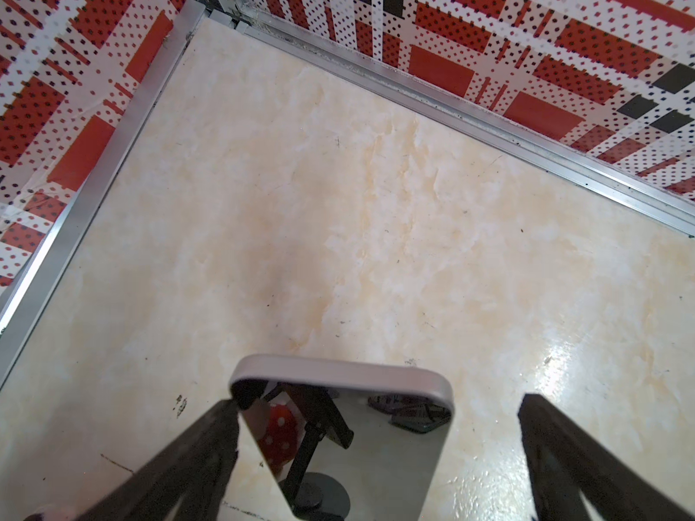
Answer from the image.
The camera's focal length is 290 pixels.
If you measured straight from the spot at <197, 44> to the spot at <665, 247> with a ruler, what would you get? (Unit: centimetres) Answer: 46.1 centimetres or so.
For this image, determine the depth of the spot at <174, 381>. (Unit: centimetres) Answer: Looks like 25.9 centimetres.
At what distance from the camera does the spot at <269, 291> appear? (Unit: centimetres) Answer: Close to 25.8 centimetres.
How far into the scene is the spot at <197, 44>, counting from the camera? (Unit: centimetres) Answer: About 28.8 centimetres.
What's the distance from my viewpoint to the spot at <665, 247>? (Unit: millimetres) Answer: Around 226 millimetres.
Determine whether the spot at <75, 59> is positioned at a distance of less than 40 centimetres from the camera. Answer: yes
